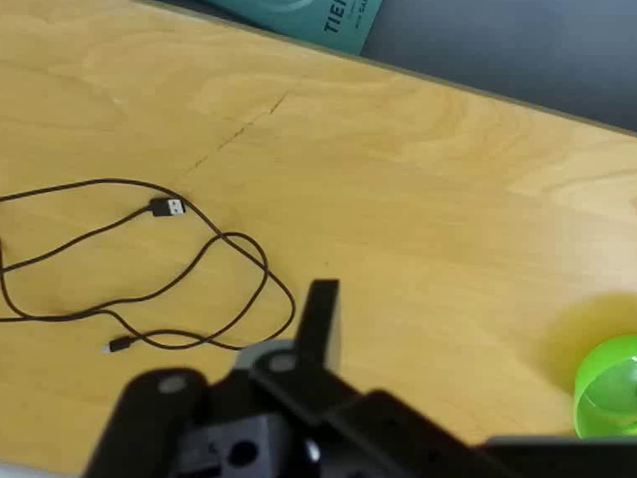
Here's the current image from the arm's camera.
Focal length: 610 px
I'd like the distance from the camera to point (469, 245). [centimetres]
About 49.4 centimetres
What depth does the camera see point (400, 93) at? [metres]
About 0.448 metres
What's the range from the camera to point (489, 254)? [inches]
About 19.5 inches
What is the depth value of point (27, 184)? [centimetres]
About 52.6 centimetres
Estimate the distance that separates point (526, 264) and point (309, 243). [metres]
About 0.181 metres
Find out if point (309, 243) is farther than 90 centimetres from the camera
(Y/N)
N
